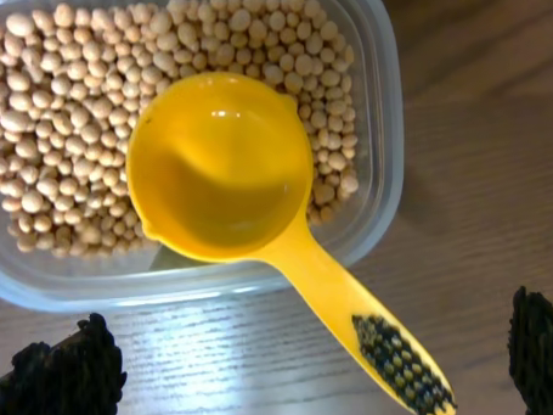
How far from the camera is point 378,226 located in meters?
0.141

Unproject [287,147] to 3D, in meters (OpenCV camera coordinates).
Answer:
(0.004, -0.022, 0.143)

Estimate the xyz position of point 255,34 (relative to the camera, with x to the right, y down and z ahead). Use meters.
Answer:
(-0.007, -0.063, 0.144)

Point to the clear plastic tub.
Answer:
[383,119]

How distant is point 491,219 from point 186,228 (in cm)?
17.4

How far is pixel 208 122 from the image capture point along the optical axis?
0.146m

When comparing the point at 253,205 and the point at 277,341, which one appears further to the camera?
the point at 277,341

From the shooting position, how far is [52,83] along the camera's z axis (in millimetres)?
147

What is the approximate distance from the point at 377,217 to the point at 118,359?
0.092 meters

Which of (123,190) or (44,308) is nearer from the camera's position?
(44,308)

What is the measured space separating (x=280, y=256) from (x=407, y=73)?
128 mm

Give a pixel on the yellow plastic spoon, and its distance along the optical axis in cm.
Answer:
(224, 168), 14.9 cm

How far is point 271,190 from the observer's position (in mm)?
146

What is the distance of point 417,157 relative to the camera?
0.211m

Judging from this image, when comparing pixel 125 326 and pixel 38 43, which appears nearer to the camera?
pixel 38 43

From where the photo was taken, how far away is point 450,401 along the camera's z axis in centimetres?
14.2

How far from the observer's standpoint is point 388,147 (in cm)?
13.5

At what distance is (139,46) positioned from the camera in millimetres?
150

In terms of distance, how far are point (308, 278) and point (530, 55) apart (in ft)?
0.579
